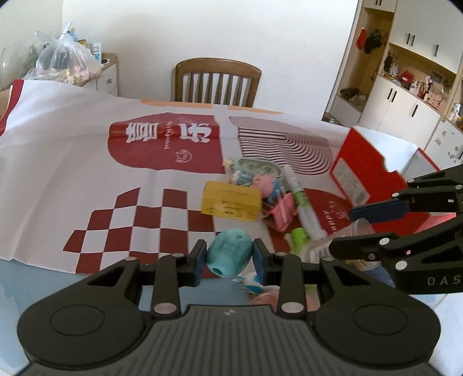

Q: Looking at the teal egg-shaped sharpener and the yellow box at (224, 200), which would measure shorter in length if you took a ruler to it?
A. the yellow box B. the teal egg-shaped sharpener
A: B. the teal egg-shaped sharpener
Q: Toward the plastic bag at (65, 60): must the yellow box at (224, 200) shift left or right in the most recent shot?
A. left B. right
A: A. left
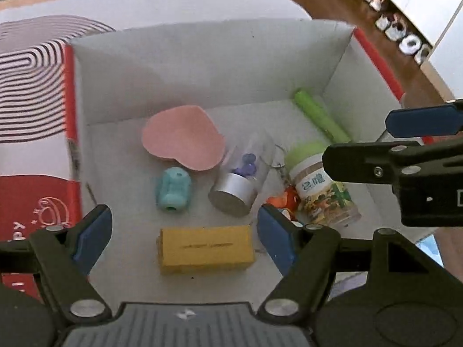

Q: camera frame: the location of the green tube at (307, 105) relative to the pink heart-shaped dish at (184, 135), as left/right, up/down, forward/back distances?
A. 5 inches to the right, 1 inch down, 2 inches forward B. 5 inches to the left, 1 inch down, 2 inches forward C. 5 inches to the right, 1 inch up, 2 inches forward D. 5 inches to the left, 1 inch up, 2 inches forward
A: C. 5 inches to the right, 1 inch up, 2 inches forward
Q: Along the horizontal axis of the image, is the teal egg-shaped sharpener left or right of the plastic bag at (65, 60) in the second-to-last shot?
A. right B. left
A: A. right
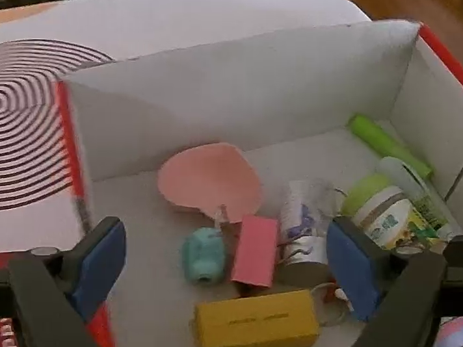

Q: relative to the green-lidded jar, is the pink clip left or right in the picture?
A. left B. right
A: A. left
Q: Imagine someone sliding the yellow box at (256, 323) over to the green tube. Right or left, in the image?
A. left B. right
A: B. right
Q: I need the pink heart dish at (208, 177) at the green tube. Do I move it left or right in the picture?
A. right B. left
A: A. right
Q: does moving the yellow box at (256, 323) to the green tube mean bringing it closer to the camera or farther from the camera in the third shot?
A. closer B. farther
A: B. farther
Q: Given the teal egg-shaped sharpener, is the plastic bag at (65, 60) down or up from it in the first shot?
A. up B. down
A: A. up
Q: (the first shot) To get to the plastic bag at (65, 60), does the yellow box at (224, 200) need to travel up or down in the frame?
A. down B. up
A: B. up
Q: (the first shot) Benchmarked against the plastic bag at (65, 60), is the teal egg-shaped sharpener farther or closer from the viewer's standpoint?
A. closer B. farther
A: A. closer
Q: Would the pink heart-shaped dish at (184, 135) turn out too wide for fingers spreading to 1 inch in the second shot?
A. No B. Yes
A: B. Yes
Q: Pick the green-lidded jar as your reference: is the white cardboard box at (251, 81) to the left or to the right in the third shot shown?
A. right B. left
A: B. left
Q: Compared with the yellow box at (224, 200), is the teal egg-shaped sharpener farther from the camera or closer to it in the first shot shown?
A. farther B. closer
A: B. closer
